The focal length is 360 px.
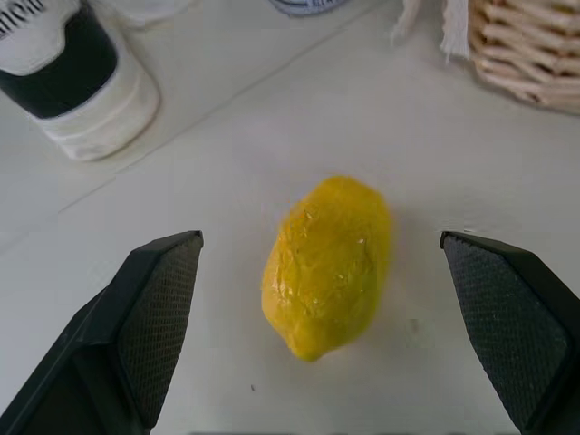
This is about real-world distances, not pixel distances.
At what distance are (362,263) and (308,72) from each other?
0.549 ft

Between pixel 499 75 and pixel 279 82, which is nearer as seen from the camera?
pixel 499 75

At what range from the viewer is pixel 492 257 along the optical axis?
79mm

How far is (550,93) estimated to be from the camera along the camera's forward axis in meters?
0.170

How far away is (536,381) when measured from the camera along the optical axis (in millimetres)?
64

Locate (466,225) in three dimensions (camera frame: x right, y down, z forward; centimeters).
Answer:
(7.8, 0.3, 15.9)

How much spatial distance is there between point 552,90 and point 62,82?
281mm

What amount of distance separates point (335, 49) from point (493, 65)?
0.347 feet

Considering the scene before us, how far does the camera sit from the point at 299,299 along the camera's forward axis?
5.01 inches

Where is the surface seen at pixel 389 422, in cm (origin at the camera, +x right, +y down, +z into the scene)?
(3.5, 7.2, 12.4)

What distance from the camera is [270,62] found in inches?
10.48

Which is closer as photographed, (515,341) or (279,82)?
(515,341)

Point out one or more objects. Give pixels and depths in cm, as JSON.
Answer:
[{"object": "lemon", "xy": [328, 265], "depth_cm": 12.8}]

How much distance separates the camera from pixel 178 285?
84mm

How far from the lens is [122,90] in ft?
0.834

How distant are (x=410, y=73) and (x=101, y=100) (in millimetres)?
207

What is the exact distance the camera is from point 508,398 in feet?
0.238

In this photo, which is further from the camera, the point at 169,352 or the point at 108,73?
the point at 108,73
